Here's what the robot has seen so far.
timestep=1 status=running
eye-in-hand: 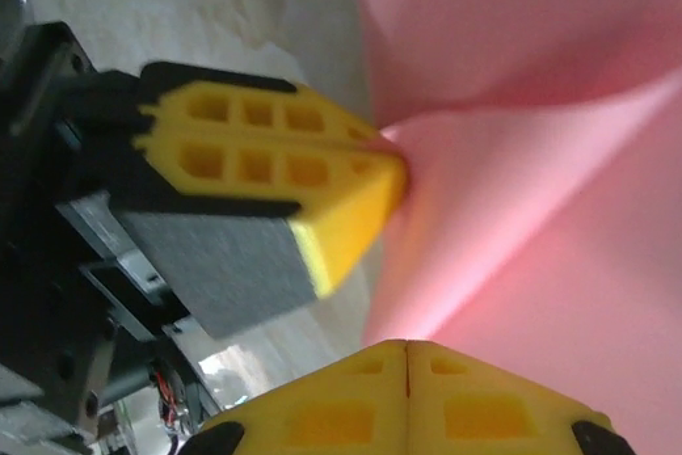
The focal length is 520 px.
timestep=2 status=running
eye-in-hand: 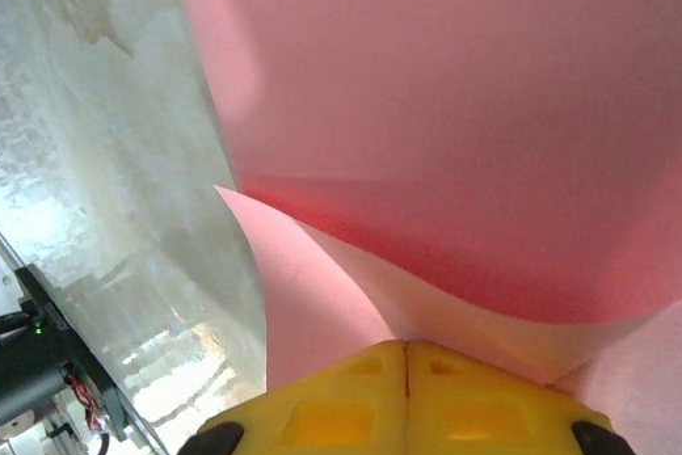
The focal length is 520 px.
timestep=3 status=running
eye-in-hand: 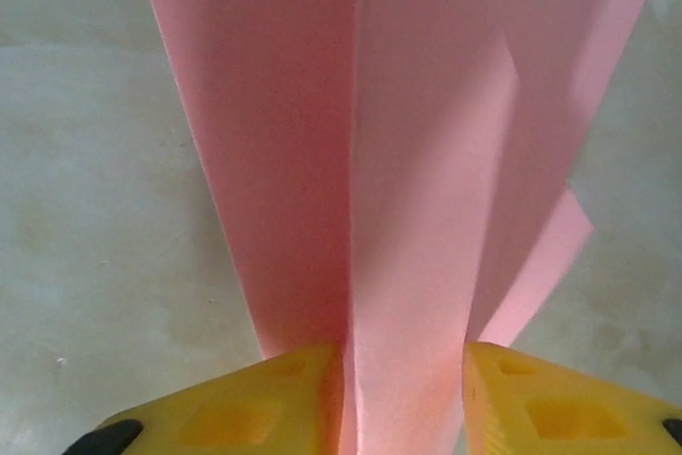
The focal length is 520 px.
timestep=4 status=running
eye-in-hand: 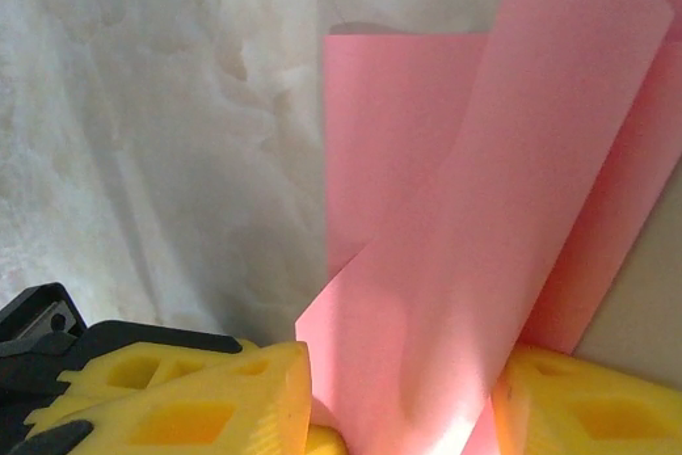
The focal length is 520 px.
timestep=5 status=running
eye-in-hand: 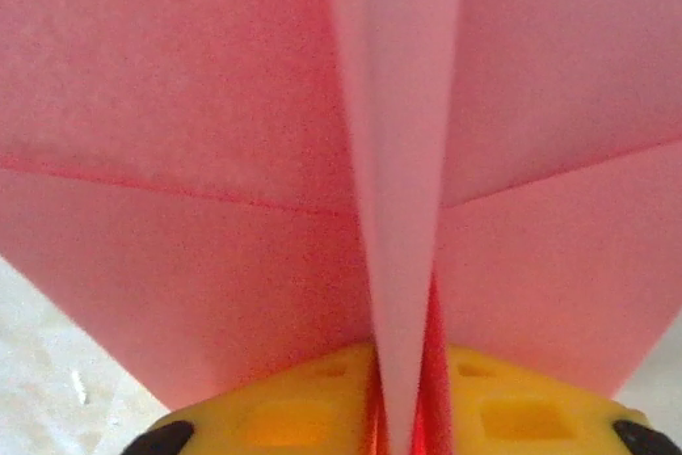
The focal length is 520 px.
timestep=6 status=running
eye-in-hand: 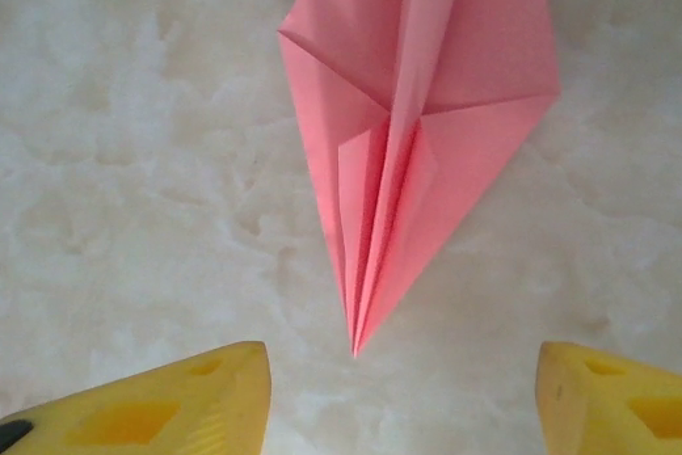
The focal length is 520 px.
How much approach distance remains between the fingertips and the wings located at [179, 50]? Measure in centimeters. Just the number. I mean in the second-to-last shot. 0.8
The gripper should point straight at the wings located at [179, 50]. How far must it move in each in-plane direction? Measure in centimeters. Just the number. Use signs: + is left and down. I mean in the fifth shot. [+3.4, -5.6]
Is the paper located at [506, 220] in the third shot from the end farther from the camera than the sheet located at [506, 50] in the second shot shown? Yes
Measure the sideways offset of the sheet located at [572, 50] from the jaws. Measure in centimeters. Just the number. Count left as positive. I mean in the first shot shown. -3.2
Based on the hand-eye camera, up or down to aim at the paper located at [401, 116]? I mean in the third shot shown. up
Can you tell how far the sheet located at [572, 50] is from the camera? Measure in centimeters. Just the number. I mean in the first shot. 9.9
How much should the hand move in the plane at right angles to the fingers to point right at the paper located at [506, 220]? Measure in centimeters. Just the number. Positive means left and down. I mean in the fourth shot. [-1.6, -3.0]
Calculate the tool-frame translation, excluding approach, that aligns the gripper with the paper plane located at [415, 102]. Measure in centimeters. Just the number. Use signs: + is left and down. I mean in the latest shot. [-0.5, -0.8]
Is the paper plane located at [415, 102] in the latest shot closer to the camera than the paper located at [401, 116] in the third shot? No
